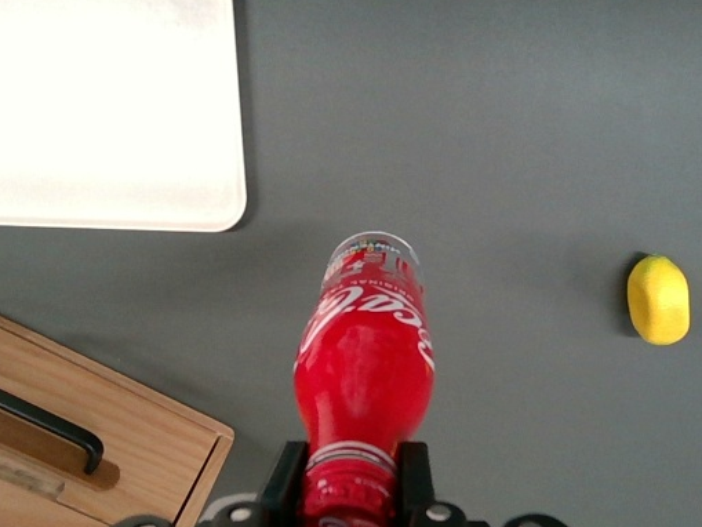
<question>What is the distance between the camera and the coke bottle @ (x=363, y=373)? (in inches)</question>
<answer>6 inches</answer>
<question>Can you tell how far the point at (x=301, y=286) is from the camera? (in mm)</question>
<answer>517 millimeters</answer>
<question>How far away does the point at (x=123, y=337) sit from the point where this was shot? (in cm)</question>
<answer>55 centimeters</answer>
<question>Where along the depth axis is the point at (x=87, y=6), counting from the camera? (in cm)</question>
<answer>45 centimeters</answer>
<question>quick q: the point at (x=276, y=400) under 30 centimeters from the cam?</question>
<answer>no</answer>
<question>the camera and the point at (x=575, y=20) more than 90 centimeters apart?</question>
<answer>no</answer>
